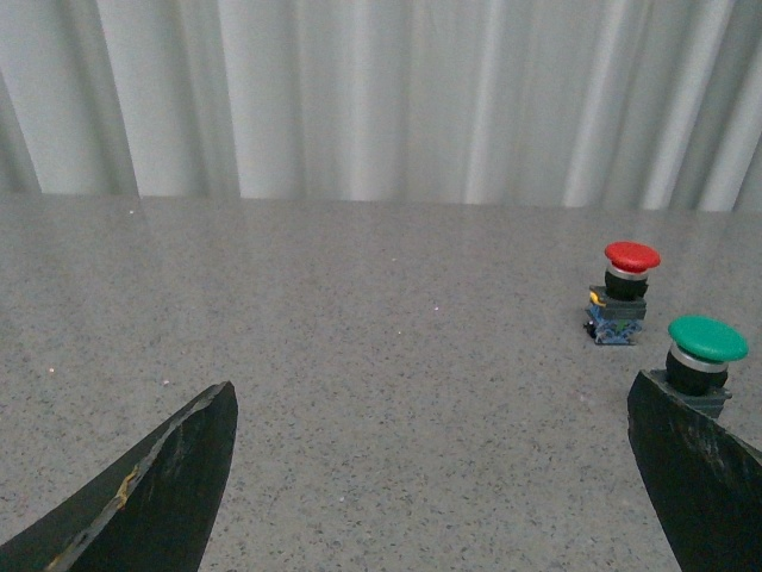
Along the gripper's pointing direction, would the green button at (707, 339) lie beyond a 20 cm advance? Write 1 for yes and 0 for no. 0
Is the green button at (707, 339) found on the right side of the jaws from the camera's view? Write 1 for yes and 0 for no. 1
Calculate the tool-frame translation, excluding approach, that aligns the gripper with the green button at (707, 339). right by 17.2 cm; down by 8.3 cm
